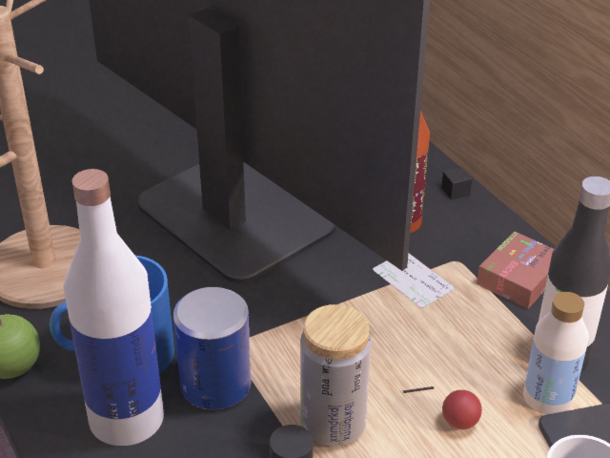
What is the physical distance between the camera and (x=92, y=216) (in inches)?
35.91

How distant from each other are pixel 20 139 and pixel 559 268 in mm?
576

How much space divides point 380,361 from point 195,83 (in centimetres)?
37.8

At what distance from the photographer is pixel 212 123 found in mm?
1237

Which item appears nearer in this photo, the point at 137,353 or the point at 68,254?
the point at 137,353

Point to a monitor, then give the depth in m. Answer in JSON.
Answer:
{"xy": [280, 117], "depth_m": 1.172}

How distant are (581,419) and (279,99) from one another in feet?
1.504

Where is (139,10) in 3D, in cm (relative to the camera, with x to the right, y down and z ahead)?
(-20.2, -26.6, 130.7)

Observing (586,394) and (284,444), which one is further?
(586,394)

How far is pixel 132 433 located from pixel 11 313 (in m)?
0.248

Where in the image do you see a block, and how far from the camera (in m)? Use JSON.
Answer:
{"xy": [457, 183], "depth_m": 1.364}

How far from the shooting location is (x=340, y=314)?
1.013 meters

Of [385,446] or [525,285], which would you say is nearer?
[385,446]

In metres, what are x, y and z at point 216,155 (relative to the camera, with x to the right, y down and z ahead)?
(-0.104, -0.087, 1.260)

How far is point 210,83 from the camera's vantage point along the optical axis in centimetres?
120.2

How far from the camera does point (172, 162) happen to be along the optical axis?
1.441 metres

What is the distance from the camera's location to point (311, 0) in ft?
3.424

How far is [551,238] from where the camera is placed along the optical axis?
1540 mm

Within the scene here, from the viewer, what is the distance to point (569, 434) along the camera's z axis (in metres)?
1.068
